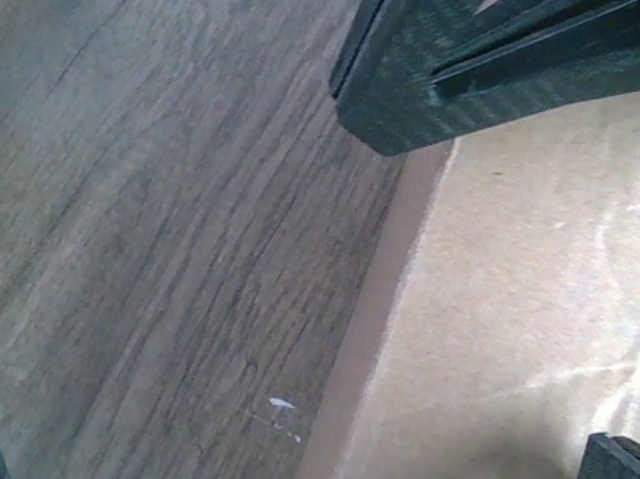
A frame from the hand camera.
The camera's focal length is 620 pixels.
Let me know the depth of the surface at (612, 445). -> 90 millimetres
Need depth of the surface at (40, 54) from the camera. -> 323 millimetres
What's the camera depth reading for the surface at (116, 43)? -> 324 millimetres
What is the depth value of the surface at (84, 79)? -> 320 millimetres
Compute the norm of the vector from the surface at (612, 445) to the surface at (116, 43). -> 309 millimetres
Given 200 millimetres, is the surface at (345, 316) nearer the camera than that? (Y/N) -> N
